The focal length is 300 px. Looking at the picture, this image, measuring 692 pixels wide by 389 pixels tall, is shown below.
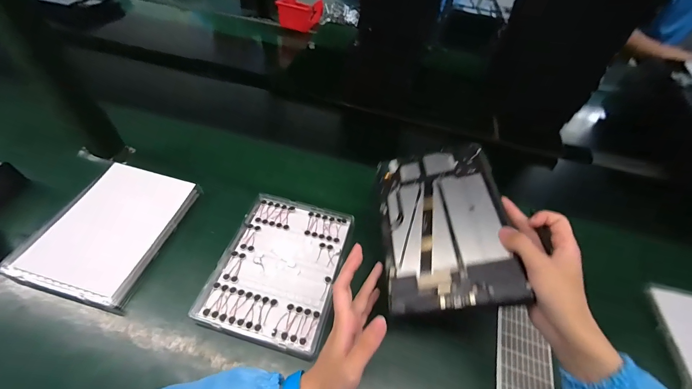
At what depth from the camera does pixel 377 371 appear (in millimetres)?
385

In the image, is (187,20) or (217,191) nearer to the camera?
(217,191)

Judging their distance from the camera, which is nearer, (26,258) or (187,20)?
(26,258)

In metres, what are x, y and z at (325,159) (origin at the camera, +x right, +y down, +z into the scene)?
(-0.047, -0.082, 0.706)

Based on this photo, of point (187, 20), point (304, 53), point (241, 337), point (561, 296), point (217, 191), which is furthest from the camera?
point (187, 20)

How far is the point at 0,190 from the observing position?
49.1 centimetres

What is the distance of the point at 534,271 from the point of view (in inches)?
12.22

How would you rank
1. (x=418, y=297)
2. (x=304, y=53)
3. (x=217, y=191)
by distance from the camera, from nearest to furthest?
1. (x=418, y=297)
2. (x=217, y=191)
3. (x=304, y=53)

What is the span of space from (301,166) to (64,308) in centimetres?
45.2

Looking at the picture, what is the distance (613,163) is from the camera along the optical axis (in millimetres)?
899

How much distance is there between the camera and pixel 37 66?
1.551 ft

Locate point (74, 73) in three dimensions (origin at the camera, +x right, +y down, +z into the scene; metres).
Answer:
(-0.458, -0.204, 0.510)

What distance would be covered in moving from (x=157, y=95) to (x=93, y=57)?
0.481ft

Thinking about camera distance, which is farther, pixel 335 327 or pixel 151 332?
pixel 151 332

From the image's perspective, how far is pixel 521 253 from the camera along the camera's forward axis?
0.323 meters

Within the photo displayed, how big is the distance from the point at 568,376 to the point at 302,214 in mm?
382

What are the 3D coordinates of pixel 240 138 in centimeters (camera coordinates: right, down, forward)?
(-21.6, -11.4, 61.9)

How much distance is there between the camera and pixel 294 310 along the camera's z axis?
400 millimetres

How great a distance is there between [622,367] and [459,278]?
0.483 feet

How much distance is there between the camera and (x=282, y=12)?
93.1cm

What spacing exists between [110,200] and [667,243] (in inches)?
49.92

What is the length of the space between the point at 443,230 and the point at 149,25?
53.71 inches

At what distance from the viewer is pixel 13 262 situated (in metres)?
0.410
